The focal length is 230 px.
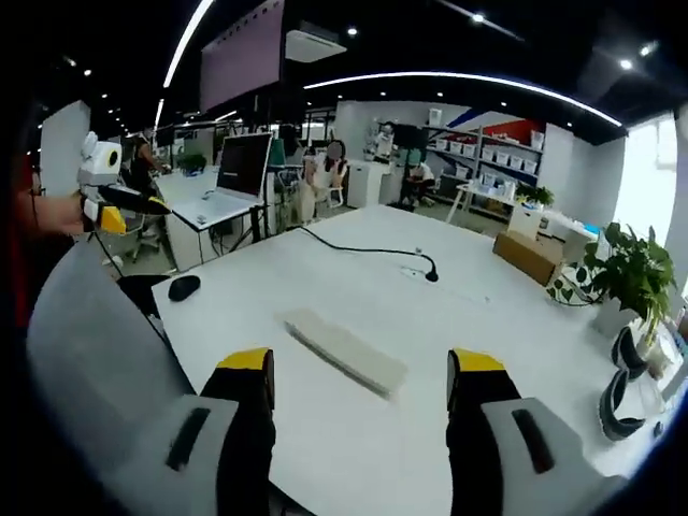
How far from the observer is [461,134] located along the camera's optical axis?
4871 mm

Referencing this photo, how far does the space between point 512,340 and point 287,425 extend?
18.90 inches

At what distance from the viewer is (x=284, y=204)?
2.379 metres

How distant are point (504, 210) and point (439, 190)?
1.815 meters

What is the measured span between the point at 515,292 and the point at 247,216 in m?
2.191

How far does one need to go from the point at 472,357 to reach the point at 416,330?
37.4 cm

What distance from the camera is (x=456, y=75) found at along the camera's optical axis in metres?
2.983

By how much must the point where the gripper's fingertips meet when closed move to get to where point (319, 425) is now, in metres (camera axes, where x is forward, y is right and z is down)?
(0.117, -0.062, 0.187)

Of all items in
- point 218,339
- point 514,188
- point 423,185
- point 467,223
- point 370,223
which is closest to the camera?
point 218,339

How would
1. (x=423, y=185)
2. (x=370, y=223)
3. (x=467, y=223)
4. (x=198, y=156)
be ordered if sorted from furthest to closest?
1. (x=423, y=185)
2. (x=467, y=223)
3. (x=198, y=156)
4. (x=370, y=223)

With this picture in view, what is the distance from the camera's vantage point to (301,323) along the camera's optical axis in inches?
16.91

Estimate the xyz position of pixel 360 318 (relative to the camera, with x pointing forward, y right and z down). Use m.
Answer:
(0.458, 0.010, 0.141)

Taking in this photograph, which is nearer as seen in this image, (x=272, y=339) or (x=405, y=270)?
(x=272, y=339)

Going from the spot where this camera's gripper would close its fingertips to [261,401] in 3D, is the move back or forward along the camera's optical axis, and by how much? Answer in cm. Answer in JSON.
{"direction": "back", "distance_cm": 6.3}

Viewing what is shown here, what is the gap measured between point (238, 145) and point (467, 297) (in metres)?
0.966

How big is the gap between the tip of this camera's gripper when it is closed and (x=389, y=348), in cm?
29.3

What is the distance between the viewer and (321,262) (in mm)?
653

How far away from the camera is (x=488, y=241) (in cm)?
95.0

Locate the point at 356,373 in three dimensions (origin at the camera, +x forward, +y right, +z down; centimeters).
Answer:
(33.5, 0.1, 20.1)

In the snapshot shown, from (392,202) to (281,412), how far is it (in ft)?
15.052

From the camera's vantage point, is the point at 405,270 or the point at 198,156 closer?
the point at 405,270

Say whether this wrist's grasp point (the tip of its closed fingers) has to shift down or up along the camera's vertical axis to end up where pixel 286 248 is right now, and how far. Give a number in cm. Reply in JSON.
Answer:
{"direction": "up", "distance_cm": 6.2}

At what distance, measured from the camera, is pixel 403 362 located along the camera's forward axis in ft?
1.181

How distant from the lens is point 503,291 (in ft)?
1.887

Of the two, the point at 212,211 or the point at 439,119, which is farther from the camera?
the point at 439,119

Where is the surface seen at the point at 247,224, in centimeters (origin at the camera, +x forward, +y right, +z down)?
(208.3, -108.0, -26.7)

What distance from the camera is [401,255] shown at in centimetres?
74.0
